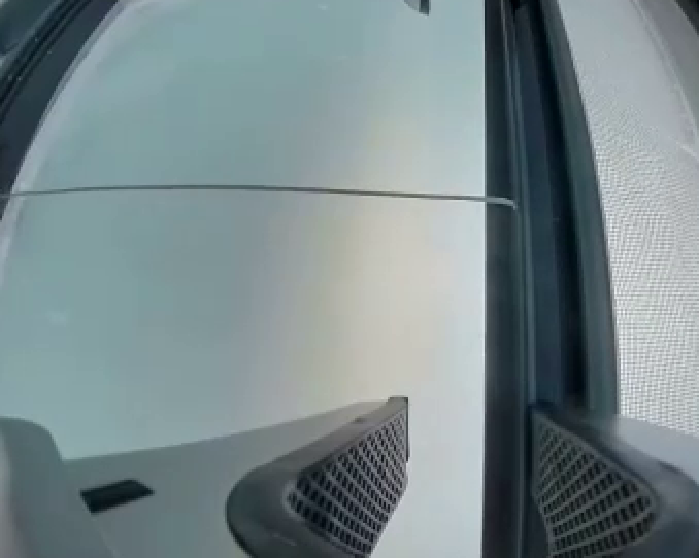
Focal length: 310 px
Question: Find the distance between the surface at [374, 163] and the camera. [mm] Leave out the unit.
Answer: 199

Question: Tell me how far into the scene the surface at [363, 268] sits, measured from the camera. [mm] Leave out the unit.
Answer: 192

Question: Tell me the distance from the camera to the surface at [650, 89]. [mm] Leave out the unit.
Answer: 157

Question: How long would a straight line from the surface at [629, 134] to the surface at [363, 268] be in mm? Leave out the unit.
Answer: 228

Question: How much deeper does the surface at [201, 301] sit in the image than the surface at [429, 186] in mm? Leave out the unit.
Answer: 29

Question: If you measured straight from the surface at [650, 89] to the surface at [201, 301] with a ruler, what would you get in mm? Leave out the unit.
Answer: 405

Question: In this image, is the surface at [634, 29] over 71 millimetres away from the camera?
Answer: yes

